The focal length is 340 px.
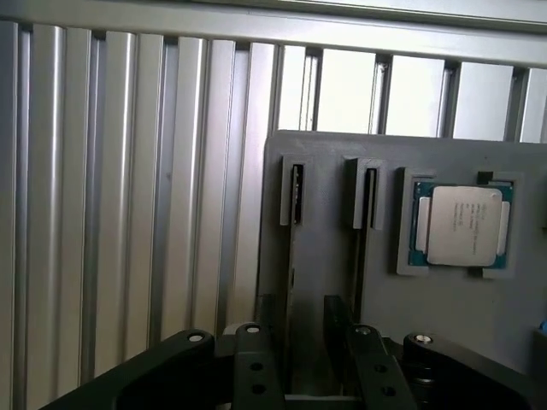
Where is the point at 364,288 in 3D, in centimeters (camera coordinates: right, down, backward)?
(4.9, 4.2, -18.0)

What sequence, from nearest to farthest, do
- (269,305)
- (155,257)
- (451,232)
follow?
1. (269,305)
2. (451,232)
3. (155,257)

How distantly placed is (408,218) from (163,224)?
5.46 inches

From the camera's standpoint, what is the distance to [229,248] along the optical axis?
0.655 ft

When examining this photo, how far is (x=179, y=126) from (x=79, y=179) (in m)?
0.066

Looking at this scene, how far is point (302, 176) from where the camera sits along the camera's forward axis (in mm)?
166

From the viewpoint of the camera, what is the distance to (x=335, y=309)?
0.133 metres

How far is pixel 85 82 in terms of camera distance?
19.0 cm

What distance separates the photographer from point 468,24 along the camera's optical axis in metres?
0.191

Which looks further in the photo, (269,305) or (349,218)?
(349,218)

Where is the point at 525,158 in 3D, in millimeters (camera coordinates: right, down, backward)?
(143, -29, -188)

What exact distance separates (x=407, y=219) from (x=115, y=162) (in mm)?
166

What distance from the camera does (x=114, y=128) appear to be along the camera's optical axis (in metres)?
0.192

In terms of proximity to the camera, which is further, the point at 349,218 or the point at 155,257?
the point at 155,257

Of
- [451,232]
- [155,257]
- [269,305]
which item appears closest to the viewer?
[269,305]

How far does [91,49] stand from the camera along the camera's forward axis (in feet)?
0.621

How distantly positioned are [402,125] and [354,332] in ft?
0.432

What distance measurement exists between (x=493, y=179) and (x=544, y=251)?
57 mm

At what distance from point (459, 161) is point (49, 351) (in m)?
0.265

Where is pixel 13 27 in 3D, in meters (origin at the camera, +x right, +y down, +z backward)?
(-0.145, -0.101, -0.186)

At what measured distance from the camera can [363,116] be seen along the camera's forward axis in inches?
7.58

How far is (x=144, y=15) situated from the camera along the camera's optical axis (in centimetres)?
18.7

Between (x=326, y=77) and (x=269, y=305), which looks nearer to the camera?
(x=269, y=305)
